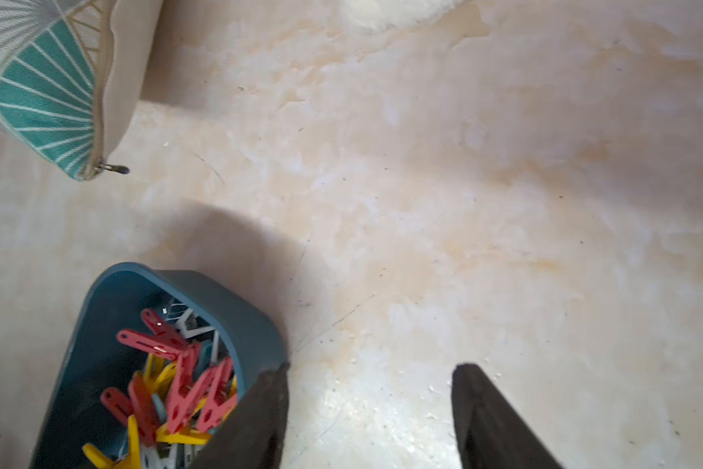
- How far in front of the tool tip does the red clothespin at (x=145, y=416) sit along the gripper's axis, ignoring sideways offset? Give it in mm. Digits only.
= 103
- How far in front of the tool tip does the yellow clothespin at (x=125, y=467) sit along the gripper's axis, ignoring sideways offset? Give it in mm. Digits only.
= 74
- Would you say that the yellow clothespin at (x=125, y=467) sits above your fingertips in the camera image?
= no
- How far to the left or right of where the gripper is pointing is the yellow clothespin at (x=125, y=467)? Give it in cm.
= left 18.0
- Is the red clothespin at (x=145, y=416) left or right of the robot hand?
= left
